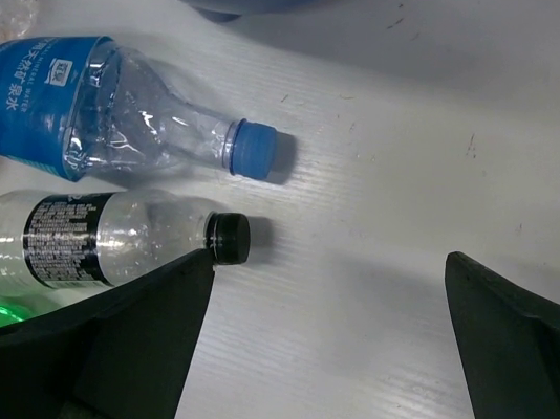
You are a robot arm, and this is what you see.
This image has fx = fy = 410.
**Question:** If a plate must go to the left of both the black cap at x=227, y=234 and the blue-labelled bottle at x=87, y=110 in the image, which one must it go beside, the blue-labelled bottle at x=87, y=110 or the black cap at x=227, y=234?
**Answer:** The blue-labelled bottle

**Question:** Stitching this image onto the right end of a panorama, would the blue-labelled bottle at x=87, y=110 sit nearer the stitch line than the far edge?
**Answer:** Yes

